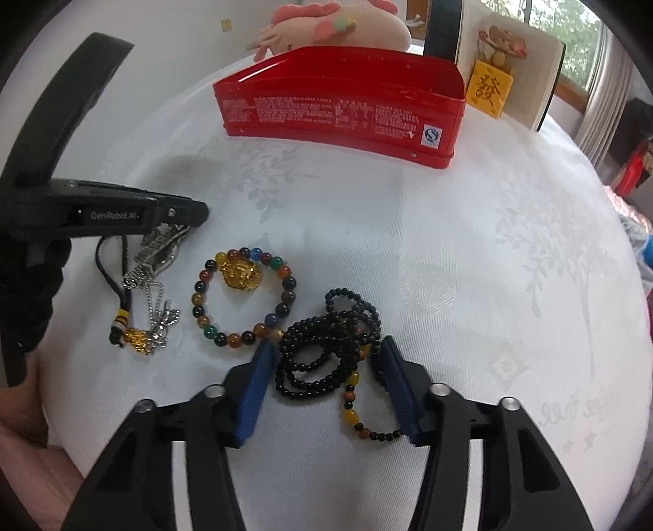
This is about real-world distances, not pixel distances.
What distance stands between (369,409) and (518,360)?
90 mm

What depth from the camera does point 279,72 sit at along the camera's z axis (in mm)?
274

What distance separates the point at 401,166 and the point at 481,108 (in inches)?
11.06

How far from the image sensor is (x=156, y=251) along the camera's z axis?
0.505ft

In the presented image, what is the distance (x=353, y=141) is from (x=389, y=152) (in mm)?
34

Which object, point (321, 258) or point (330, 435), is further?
point (321, 258)

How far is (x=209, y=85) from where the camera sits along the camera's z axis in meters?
0.414

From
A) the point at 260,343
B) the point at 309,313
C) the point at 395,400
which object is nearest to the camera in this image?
the point at 395,400

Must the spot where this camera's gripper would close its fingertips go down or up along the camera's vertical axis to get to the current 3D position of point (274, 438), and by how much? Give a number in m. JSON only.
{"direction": "down", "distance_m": 0.039}

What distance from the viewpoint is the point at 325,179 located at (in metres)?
0.185

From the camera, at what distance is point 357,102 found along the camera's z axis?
0.544 feet

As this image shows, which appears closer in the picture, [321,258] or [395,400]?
[395,400]

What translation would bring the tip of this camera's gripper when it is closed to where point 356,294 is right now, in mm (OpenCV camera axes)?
(15, -28, 2)

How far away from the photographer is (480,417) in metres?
0.063

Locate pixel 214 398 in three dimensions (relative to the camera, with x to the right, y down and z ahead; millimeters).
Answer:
(-37, 40, 70)

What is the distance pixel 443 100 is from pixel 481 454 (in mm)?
225

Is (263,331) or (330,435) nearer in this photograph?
(330,435)

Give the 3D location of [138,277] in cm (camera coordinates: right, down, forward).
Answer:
(-14.1, -0.1, 15.0)

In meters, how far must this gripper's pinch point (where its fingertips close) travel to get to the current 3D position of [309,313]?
0.020

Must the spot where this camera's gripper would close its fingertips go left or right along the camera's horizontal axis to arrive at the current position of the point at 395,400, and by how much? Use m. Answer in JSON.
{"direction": "right", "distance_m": 0.026}

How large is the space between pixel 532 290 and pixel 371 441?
139 millimetres

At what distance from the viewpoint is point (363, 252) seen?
0.487ft

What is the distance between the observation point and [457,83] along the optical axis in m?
0.196

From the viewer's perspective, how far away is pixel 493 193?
0.565 ft

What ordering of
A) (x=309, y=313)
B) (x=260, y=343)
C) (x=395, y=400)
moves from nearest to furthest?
(x=395, y=400) → (x=260, y=343) → (x=309, y=313)

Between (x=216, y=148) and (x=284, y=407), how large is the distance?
10.12 inches

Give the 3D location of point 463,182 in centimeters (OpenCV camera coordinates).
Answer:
(11.6, -8.1, 17.9)
